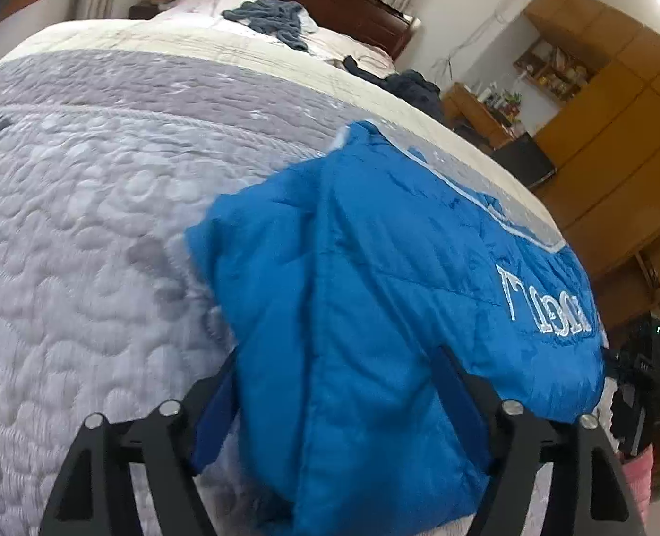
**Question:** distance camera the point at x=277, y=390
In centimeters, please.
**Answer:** roughly 9.6 centimeters

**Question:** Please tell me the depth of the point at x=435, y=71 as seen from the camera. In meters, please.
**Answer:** roughly 2.382 meters

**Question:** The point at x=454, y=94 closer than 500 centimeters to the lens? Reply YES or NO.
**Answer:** YES

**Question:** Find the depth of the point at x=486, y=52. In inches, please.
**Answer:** roughly 83.5 inches

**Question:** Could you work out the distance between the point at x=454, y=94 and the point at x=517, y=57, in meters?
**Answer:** roughly 1.034 meters

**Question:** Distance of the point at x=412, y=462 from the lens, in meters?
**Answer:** roughly 0.095 meters

